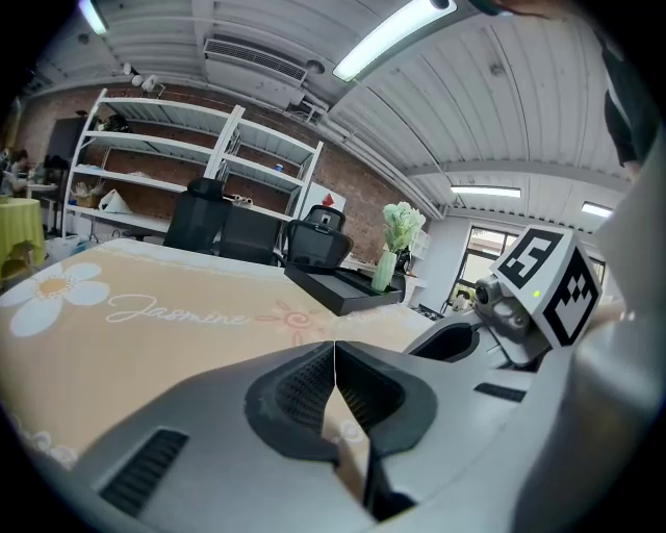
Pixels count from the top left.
the surface at (280, 234) / the surface at (267, 329) distance: 2.09 m
lens-to-surface at (412, 287) distance: 3.25 m
dist the surface at (412, 287) to the surface at (459, 191): 2.14 m
more remote of the surface at (328, 203) and the surface at (280, 234): the surface at (280, 234)
camera depth of the surface at (267, 329): 0.18 m
